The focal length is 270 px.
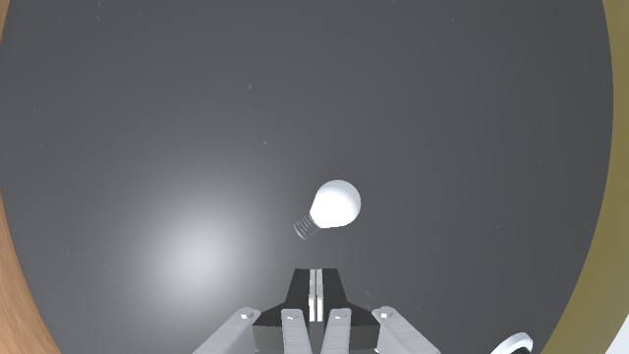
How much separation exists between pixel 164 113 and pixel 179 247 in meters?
0.128

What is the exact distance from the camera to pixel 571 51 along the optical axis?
20.1cm

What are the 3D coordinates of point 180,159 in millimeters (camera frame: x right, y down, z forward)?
(-119, -15, 218)

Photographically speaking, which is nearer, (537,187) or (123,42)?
(123,42)

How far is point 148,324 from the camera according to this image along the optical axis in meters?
0.256

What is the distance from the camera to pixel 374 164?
0.733 feet

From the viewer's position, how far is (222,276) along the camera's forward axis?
242 millimetres

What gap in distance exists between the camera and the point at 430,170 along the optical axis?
0.226m

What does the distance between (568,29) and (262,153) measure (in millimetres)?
404

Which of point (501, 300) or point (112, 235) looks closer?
point (112, 235)

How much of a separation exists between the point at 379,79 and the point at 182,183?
19.4 cm

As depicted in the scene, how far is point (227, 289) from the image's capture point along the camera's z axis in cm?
24.5

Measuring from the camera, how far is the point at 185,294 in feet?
0.807

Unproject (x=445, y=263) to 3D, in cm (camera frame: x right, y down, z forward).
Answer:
(13.6, 8.9, 24.6)

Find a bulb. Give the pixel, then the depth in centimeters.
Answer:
(330,208), 19.3 centimeters

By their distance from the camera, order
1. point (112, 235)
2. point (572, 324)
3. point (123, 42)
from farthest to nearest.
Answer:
1. point (572, 324)
2. point (112, 235)
3. point (123, 42)

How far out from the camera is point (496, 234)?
9.56 inches

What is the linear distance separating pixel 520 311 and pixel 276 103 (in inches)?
16.39
